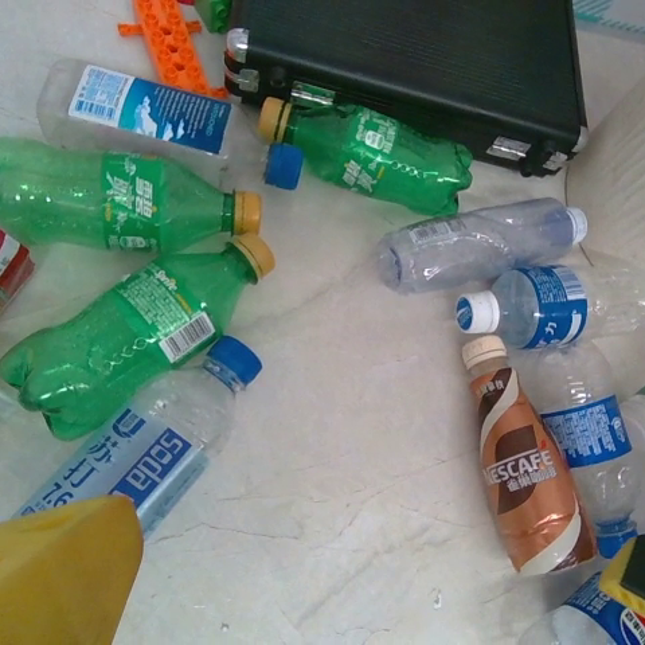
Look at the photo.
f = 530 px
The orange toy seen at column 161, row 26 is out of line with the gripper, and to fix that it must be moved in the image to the right.
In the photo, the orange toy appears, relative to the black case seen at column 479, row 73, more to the left.
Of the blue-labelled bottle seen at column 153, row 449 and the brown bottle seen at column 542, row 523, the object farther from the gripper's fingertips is the brown bottle.
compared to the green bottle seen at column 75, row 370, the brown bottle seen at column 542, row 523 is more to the right in this shot.
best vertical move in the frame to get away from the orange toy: down
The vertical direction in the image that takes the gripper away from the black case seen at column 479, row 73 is down.
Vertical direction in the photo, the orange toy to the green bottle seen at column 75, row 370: down.
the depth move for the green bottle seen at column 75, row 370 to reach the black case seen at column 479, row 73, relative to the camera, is farther
